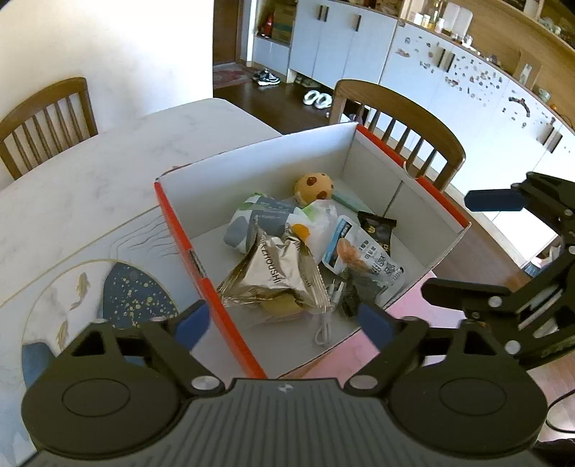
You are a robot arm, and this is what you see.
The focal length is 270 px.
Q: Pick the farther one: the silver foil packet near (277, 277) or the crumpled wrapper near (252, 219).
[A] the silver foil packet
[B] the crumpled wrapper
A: B
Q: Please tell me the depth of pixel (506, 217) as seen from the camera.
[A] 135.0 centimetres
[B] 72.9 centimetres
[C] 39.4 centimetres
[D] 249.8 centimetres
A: A
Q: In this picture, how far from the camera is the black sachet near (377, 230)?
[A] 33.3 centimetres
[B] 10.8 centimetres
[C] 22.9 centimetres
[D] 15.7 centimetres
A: A
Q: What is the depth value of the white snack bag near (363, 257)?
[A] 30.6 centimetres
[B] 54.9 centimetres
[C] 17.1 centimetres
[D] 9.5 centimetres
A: A
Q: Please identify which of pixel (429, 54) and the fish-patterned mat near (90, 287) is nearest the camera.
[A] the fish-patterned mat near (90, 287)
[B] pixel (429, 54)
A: A
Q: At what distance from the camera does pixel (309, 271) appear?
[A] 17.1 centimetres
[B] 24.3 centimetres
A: B
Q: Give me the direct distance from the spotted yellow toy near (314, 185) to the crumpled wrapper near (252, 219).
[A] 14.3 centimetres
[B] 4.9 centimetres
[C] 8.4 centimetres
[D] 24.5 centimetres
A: C
